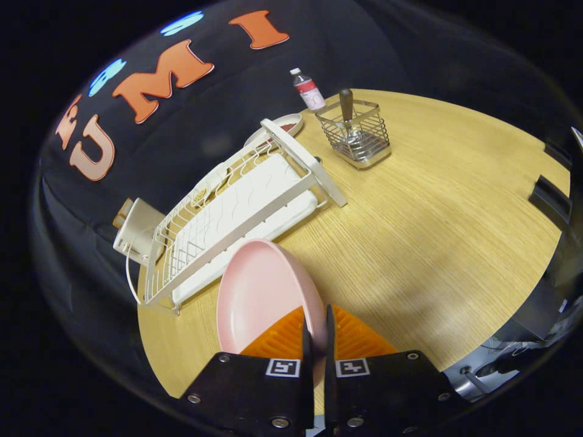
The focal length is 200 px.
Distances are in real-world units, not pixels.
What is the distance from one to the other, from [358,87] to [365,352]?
3.068ft

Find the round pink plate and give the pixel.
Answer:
[263, 291]

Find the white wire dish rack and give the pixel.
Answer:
[226, 212]

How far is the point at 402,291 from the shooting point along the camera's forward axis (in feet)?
0.503

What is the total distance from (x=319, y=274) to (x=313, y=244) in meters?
0.049

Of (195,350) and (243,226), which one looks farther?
(195,350)

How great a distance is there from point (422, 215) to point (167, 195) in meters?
0.872

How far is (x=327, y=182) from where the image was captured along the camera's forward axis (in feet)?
0.716

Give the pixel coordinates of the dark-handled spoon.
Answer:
(347, 106)

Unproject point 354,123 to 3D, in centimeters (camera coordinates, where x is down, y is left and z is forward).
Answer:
(-13.0, -7.1, 20.1)

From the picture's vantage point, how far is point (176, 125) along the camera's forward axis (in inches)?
21.68

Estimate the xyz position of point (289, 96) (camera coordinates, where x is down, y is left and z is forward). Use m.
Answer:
(-0.524, 0.023, 0.609)

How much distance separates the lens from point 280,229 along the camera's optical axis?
10.36 inches

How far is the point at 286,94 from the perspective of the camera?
60.2cm

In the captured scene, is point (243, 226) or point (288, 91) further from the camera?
point (288, 91)

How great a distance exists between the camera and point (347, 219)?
9.88 inches

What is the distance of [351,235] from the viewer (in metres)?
0.232

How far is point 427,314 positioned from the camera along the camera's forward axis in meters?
0.125

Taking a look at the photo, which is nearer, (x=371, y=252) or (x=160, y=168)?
(x=371, y=252)

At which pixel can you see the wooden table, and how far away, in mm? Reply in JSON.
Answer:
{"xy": [439, 230], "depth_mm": 170}

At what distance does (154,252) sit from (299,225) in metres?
0.298

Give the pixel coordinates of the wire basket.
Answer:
(355,135)
